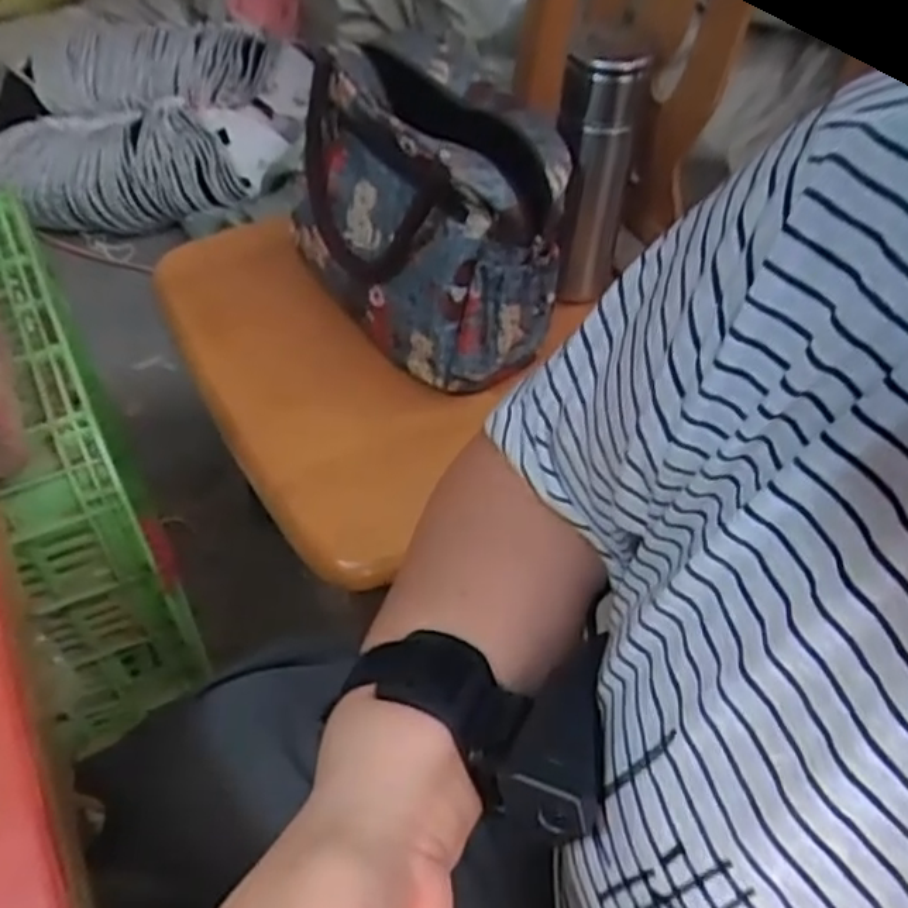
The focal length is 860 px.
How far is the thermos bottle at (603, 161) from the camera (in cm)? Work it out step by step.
Edge pixels: (610, 56), (572, 302)
Physical size ≈ 21.1 cm
Size in pixels = √((610 − 572)² + (302 − 56)²) = 249 px
Distance from the camera = focal length × physical size ÷ size in pixels = 860 × 21.1 ÷ 249 = 72.9 cm
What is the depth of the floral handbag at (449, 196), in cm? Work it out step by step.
Edge pixels: (431, 78), (431, 387)
Physical size ≈ 25.6 cm
Size in pixels = 387 − 78 = 309 px
Distance from the camera = focal length × physical size ÷ size in pixels = 860 × 25.6 ÷ 309 = 71.2 cm
